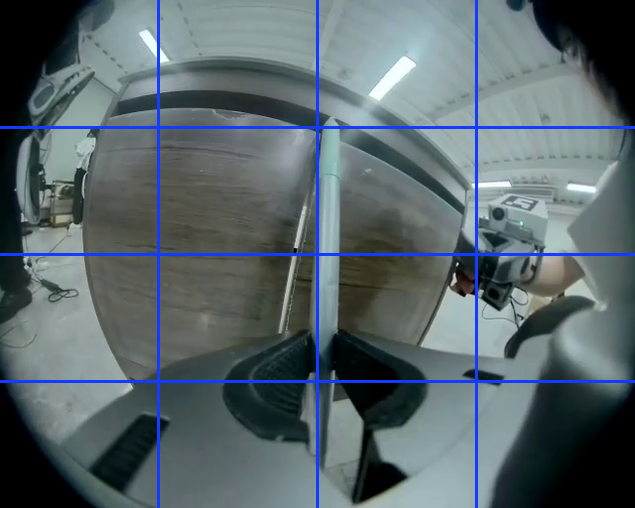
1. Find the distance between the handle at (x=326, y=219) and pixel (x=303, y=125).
6.4 in
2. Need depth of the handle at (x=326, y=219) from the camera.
4.5 in
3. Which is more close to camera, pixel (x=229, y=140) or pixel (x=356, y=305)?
pixel (x=229, y=140)
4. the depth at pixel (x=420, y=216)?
10.2 in
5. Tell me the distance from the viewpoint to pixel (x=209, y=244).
6.8 in
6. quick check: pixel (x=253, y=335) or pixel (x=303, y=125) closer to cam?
pixel (x=303, y=125)
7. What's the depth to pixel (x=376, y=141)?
7.8 in
